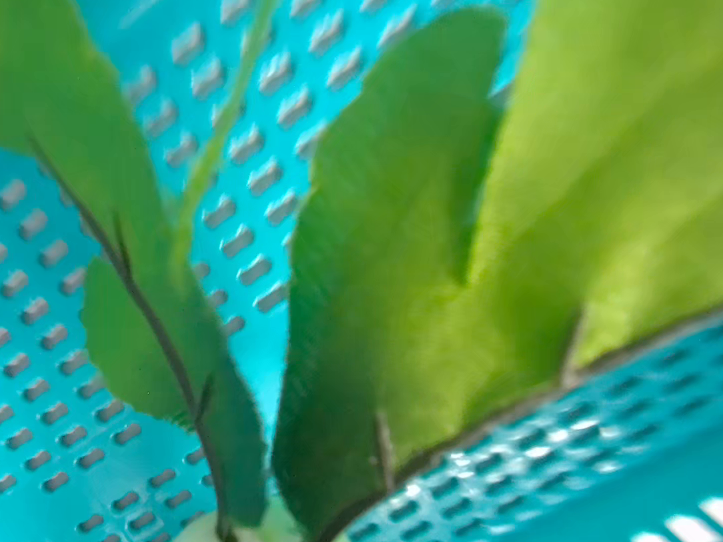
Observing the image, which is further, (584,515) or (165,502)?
(584,515)

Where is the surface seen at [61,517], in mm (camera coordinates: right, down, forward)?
(-100, 77, 124)

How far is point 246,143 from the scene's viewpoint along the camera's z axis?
122 mm

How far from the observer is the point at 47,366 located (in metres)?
0.116

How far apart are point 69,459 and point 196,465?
42 mm

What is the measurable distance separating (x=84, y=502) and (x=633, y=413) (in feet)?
0.595

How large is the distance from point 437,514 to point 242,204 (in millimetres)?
117

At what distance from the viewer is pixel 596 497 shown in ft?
0.555

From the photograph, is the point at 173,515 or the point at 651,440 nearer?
the point at 173,515

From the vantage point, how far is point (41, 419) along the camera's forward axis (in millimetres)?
118

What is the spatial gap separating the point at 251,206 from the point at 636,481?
15.2 cm

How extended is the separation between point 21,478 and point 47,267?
0.224ft

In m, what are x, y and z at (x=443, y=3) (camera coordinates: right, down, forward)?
(0.017, -0.060, 0.129)

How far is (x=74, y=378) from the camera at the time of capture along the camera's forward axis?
0.390ft

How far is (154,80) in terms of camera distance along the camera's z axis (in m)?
0.114

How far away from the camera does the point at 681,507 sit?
0.168m

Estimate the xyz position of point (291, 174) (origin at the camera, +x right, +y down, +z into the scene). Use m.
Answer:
(-0.020, -0.024, 0.127)

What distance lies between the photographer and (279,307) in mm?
133

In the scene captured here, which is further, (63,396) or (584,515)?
(584,515)

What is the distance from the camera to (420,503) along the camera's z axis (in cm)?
15.5
